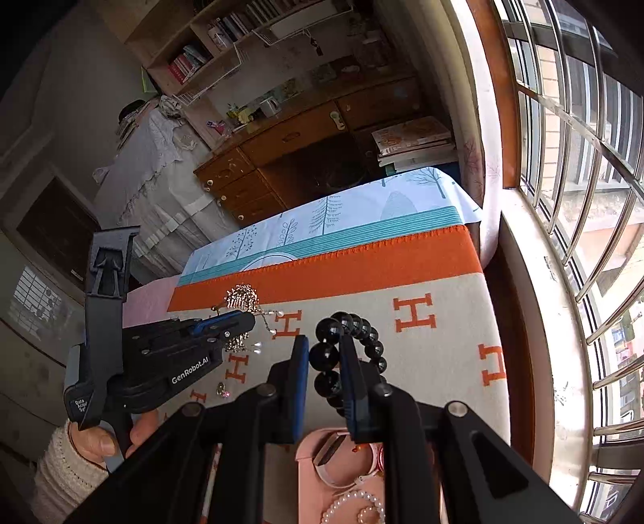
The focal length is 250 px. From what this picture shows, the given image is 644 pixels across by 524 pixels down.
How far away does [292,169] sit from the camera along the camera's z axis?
131.1cm

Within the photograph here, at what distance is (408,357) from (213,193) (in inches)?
53.04

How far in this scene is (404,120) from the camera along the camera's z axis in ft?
2.579

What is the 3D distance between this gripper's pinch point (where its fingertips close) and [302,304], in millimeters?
220

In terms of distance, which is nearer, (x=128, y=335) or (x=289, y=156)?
(x=128, y=335)

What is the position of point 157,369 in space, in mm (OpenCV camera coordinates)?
(-98, 54, 114)

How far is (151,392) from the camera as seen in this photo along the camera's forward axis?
102 mm

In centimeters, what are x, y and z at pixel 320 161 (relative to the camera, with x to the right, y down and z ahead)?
(-1.0, -61.2, 119.3)

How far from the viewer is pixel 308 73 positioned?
105.5 centimetres

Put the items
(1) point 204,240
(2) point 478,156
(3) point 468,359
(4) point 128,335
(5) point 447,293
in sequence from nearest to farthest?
(4) point 128,335 → (3) point 468,359 → (5) point 447,293 → (2) point 478,156 → (1) point 204,240

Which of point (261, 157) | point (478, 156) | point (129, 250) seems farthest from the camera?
point (261, 157)

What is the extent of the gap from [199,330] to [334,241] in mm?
262

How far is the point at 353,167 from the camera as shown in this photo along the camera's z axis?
4.175ft

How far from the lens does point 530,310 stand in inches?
20.17

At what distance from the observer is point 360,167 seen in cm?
124.5

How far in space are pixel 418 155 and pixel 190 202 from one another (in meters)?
1.203

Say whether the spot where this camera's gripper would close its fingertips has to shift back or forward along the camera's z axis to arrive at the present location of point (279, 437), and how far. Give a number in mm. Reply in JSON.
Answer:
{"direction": "back", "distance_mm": 64}

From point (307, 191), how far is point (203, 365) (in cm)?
137.7

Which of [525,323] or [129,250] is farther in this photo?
[525,323]

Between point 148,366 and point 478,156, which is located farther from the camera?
point 478,156

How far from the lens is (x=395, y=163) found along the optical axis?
0.704 metres

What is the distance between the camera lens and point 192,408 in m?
0.065

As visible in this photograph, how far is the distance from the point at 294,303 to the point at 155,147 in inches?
55.04

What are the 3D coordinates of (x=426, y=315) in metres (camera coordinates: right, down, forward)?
(0.114, 0.042, 0.255)

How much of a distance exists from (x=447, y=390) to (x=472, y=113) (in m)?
0.545

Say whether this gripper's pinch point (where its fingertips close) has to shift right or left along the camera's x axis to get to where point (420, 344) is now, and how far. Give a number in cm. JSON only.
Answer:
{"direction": "right", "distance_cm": 10.2}

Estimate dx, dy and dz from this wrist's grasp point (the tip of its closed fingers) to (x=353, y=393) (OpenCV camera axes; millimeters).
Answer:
(9, 3, -52)
